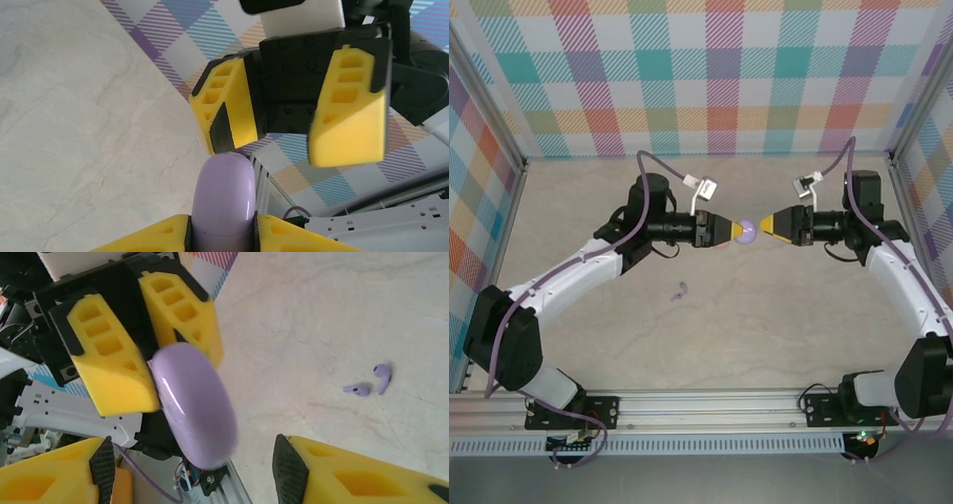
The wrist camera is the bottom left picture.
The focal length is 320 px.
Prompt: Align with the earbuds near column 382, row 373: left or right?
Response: Right

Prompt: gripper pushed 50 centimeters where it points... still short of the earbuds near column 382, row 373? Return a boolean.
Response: False

